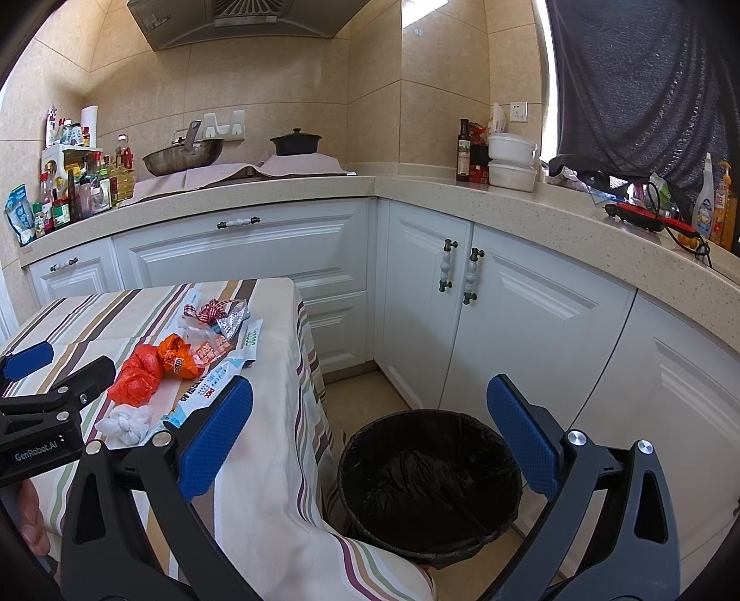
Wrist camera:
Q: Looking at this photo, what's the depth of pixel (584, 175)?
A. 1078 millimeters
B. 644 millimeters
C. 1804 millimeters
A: B
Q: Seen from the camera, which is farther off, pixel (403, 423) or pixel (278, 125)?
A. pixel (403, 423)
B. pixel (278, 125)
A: B
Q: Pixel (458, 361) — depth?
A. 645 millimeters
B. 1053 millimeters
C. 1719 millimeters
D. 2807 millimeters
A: A
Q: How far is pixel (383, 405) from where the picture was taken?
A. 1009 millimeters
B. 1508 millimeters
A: A
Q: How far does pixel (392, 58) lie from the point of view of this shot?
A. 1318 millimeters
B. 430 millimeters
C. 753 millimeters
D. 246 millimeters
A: C
